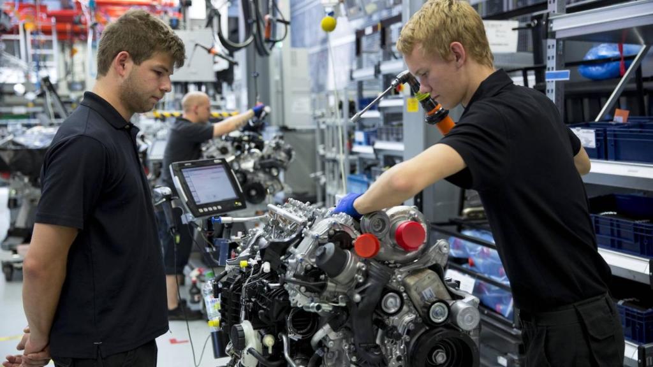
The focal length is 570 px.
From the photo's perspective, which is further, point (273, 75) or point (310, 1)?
point (310, 1)

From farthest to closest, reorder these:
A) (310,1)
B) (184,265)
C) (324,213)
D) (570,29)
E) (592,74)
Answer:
1. (310,1)
2. (184,265)
3. (592,74)
4. (570,29)
5. (324,213)

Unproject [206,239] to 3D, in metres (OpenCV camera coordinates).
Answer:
(-0.63, 0.29, 3.00)

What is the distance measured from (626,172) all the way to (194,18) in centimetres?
602

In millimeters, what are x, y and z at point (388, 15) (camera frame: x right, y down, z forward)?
(800, -2185, 7473)

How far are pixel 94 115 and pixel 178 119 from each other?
343 cm

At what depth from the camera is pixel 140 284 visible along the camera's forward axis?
5.98 feet

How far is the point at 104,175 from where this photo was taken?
1709 millimetres

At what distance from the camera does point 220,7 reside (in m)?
5.96

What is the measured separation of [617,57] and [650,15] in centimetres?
130

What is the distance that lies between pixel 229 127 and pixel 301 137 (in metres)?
2.51

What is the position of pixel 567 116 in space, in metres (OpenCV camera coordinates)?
(1.74, -0.48, 4.14)

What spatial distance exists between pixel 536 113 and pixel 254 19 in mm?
4495

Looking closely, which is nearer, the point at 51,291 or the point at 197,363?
the point at 51,291

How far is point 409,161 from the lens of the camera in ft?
4.83

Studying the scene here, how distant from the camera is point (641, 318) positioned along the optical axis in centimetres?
252

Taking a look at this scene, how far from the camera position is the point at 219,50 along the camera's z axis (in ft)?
25.7

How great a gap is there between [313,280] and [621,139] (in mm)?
1664

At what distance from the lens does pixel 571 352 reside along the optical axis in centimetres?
163

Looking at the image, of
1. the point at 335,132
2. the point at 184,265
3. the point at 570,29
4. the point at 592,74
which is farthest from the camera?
the point at 335,132

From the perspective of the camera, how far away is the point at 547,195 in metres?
1.58

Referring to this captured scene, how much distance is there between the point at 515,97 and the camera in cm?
159

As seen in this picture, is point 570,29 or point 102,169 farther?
point 570,29
